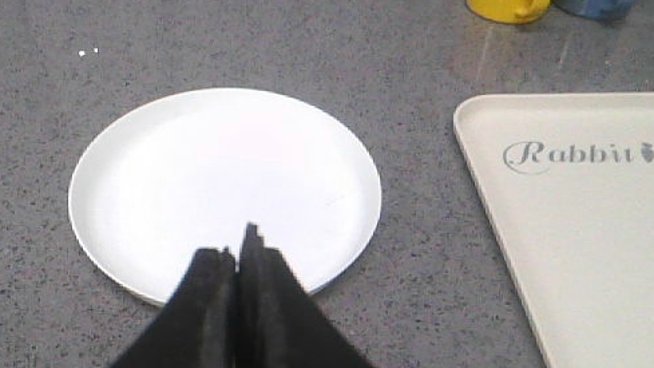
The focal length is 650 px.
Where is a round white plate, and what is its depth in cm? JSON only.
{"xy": [202, 163], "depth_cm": 43.3}
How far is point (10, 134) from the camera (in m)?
0.458
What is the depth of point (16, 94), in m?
0.493
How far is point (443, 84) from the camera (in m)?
0.497
